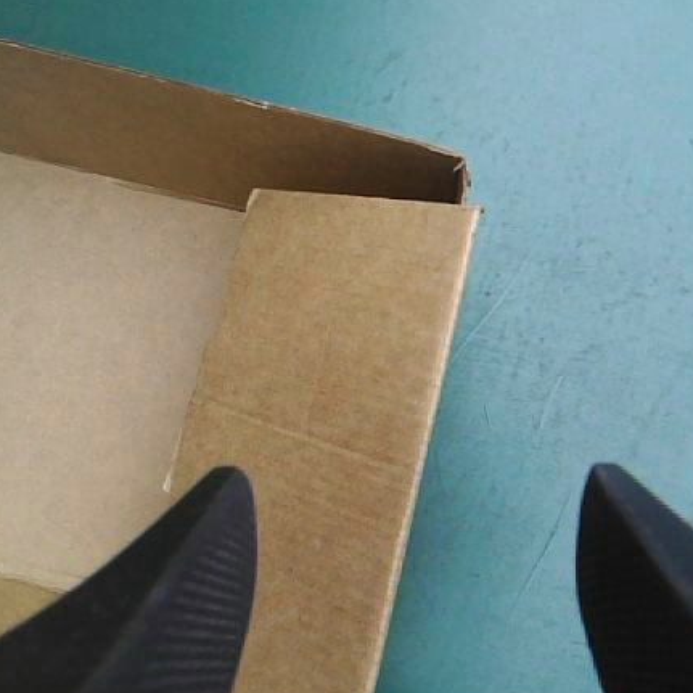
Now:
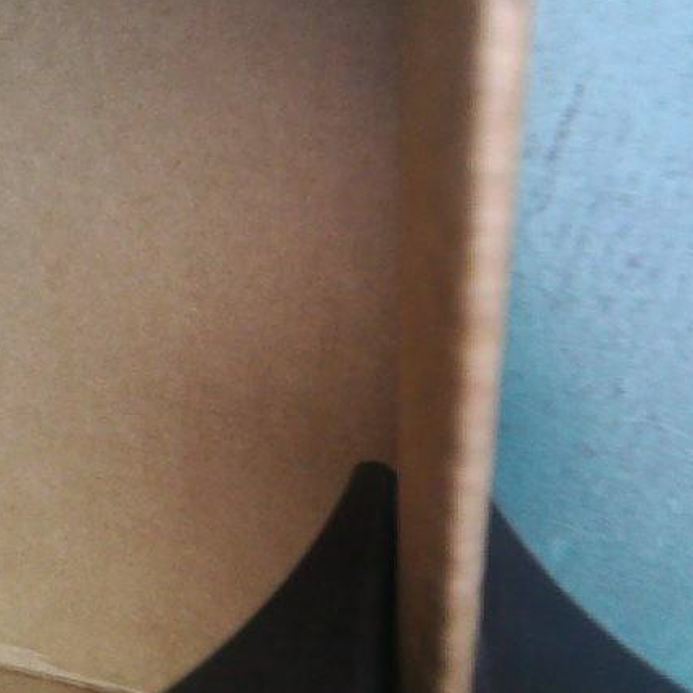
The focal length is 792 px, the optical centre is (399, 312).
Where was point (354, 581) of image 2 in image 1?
on the gripper
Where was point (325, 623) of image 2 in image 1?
on the gripper
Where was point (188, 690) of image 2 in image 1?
on the gripper
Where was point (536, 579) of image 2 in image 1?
on the gripper
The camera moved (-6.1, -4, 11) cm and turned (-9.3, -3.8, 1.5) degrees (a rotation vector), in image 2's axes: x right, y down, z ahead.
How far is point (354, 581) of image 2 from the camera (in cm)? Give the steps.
Match in image 1: it moves with the camera, so can't triangulate
Estimated depth ≈ 8.5 cm
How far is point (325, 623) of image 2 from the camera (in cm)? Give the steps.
Match in image 1: it moves with the camera, so can't triangulate
Estimated depth ≈ 7.7 cm
